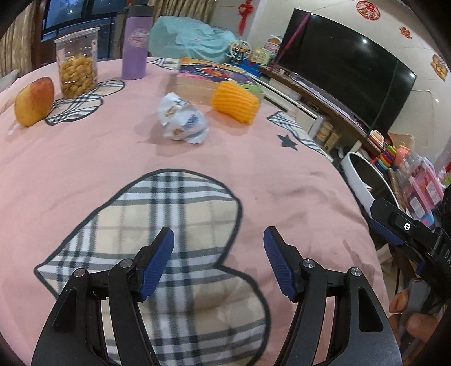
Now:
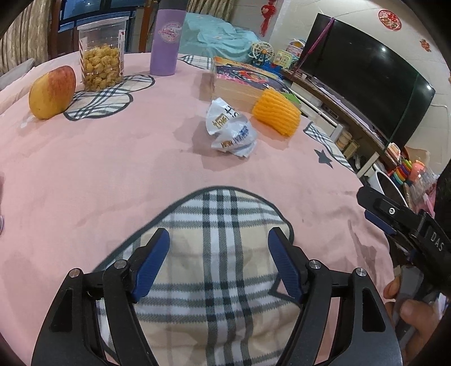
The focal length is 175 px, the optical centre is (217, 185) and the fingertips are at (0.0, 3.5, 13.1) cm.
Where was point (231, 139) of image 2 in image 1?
[180, 127]
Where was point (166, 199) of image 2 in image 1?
[120, 182]
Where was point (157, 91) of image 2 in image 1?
[126, 94]
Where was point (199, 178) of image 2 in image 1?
[150, 163]
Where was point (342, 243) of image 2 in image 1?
[305, 221]
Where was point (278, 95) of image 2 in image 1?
[234, 85]
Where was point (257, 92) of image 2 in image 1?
[215, 85]
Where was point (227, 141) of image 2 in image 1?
[177, 129]
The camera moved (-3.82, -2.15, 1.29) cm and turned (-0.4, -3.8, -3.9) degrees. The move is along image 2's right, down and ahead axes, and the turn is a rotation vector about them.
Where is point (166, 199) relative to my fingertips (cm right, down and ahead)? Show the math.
Same point in image 1: (120, 182)
Lens distortion: too large to triangulate
Estimated depth ~ 14.1 cm
Right of the camera = (x - centre x) * depth / focal length = (166 - 217) * 14.1 / 175 = -4.1 cm
Down from the camera = (y - centre y) * depth / focal length = (199 - 185) * 14.1 / 175 = 1.1 cm
Offset = (right, down, depth) - fingertips = (-4.1, 1.1, 14.1) - (0.0, 3.5, 13.1) = (-4.1, -2.4, 1.0) cm
Is that point where the fingertips would close? no
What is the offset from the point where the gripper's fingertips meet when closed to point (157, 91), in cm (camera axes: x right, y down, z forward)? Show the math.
Same point in image 1: (126, 94)
Lens distortion: too large to triangulate
Estimated depth ~ 26.2 cm
Right of the camera ~ -10.4 cm
Down from the camera ~ -16.4 cm
Offset = (right, down, depth) - fingertips = (-10.4, -16.4, 26.2) - (0.0, 3.5, 13.1) = (-10.4, -19.9, 13.1) cm
Is that point where the fingertips would close? no
